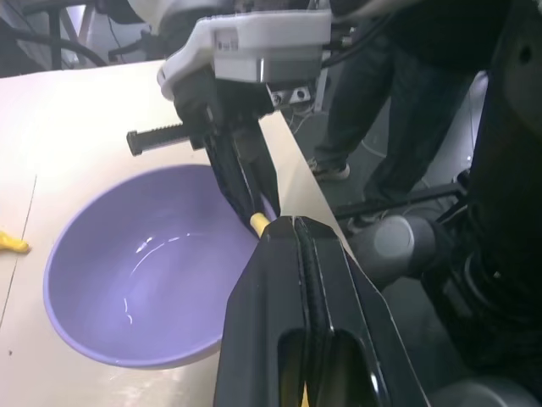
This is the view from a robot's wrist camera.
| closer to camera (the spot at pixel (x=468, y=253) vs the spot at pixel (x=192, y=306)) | The spot at pixel (x=192, y=306). |
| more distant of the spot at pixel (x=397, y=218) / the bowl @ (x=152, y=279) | The spot at pixel (x=397, y=218). |
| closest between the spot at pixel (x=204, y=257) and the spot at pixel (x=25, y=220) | The spot at pixel (x=204, y=257). |
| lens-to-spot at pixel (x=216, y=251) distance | 21.5 centimeters. |
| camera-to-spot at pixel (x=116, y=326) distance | 19.1 centimeters. |
